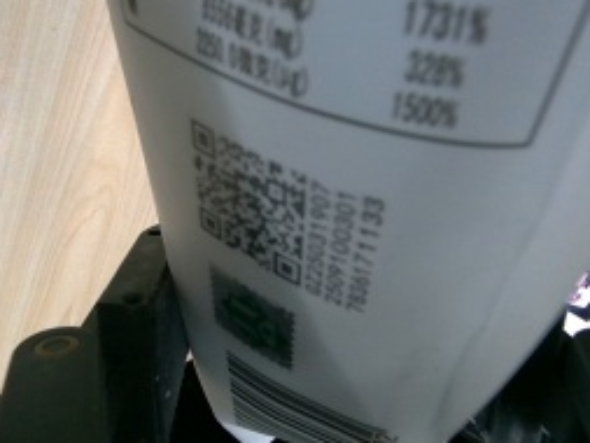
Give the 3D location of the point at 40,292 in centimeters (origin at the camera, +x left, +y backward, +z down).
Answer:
(13.4, -25.6, 3.7)

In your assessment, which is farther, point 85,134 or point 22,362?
point 85,134

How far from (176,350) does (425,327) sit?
0.137 ft

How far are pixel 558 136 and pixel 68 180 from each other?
228 millimetres

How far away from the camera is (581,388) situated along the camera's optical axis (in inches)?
2.71

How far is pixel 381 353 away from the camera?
70 millimetres

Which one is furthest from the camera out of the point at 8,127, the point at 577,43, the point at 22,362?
the point at 8,127

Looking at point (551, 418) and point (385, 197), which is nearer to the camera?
point (385, 197)

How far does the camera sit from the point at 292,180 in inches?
2.21

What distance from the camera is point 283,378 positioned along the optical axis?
8.1 centimetres

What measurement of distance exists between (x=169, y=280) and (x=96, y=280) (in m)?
0.234

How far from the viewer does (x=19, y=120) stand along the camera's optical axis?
0.194 m

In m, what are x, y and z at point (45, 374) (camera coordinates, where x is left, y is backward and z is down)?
(0.031, -0.060, 0.019)

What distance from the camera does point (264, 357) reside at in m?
0.079

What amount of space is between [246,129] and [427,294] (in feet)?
0.095

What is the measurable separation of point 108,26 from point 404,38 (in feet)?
0.650

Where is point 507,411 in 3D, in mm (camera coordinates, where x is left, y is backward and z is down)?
(-33, -80, 29)

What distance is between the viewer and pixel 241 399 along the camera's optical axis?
0.294 feet

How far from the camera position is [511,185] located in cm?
5.0

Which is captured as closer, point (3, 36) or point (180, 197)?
point (180, 197)

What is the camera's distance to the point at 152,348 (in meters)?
0.074

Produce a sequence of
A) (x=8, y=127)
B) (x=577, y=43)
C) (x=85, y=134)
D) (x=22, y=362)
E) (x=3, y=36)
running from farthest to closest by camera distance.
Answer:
(x=85, y=134)
(x=8, y=127)
(x=3, y=36)
(x=22, y=362)
(x=577, y=43)
